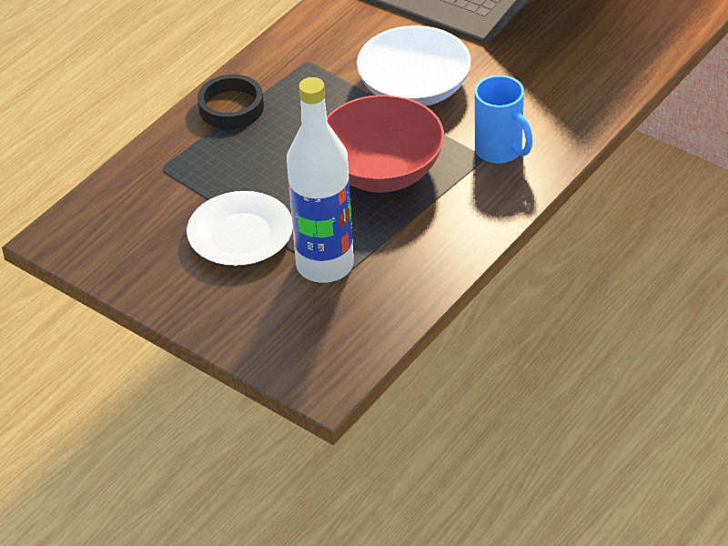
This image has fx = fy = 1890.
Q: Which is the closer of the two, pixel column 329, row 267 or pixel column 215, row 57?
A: Out of pixel column 329, row 267 and pixel column 215, row 57, closest to the camera is pixel column 329, row 267.
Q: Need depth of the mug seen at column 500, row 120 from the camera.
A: From where the picture was taken, the mug seen at column 500, row 120 is about 2.55 metres away.
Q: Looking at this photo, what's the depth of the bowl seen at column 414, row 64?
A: In camera coordinates, the bowl seen at column 414, row 64 has a depth of 2.75 metres.
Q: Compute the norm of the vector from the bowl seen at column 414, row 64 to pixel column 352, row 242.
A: Going straight from the bowl seen at column 414, row 64 to pixel column 352, row 242 covers 0.40 metres.
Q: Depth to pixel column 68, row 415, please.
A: Relative to the camera, pixel column 68, row 415 sits at a depth of 3.15 metres.
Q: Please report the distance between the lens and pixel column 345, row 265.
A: The camera sees pixel column 345, row 265 at a depth of 2.45 metres.
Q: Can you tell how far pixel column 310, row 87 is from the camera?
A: Pixel column 310, row 87 has a depth from the camera of 2.27 metres.
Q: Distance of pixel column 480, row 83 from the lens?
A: Pixel column 480, row 83 has a depth from the camera of 2.57 metres.
